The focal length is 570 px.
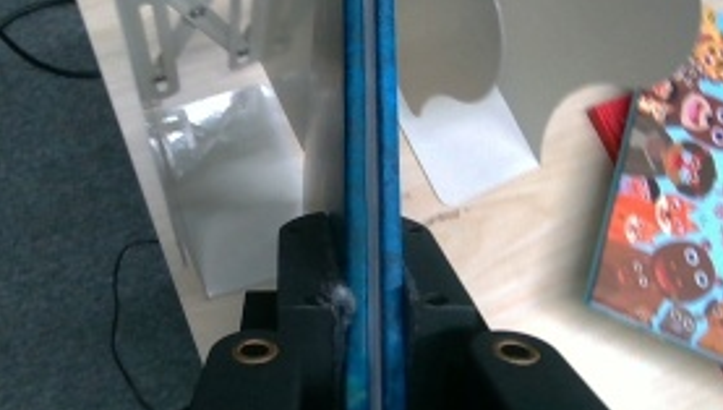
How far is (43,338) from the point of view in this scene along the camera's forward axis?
89.3 cm

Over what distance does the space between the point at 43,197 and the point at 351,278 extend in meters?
1.041

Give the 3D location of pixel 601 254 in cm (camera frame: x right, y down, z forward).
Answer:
(15.8, 3.3, 39.3)

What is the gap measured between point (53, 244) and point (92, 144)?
0.640 ft

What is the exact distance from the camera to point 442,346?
0.079 m

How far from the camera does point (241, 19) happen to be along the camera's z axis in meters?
0.338

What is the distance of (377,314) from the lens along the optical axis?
8.0 cm

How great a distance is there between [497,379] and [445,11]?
282 millimetres

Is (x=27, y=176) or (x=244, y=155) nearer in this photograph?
(x=244, y=155)

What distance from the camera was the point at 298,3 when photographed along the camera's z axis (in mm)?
307

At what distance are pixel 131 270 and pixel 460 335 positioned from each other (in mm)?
974

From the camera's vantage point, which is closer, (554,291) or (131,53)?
(131,53)

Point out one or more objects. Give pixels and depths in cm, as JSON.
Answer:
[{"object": "blue book", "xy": [369, 105], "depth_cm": 8.8}]

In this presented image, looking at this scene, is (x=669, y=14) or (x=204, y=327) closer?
(x=669, y=14)

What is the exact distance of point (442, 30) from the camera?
0.329 m

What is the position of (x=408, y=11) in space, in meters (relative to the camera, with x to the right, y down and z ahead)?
(0.028, -0.119, 0.358)

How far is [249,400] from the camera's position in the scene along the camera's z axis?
62mm

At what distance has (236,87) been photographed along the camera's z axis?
1.307 ft
